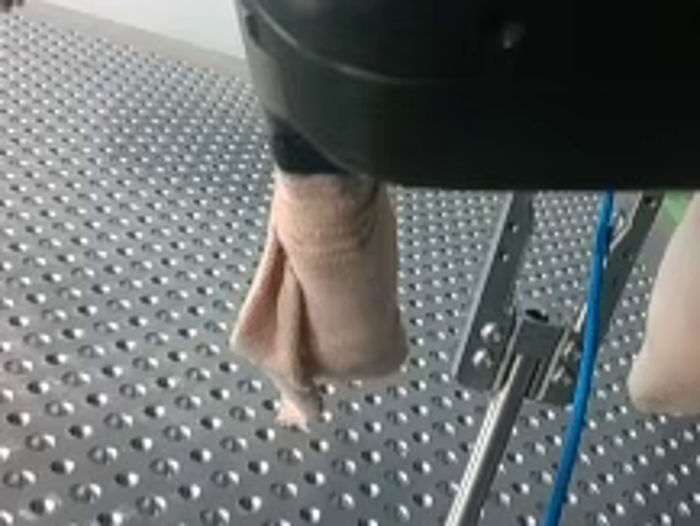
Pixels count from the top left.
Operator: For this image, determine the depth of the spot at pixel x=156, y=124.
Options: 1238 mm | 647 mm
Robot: 647 mm
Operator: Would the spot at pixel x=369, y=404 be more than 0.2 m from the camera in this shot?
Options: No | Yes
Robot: Yes
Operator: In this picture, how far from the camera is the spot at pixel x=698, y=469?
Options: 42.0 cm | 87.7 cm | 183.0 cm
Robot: 42.0 cm
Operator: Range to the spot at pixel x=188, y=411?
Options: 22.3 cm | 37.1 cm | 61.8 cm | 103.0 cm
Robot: 37.1 cm
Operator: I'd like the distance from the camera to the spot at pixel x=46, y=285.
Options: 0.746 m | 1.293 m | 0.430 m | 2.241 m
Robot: 0.430 m
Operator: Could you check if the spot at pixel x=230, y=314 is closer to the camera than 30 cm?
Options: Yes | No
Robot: No
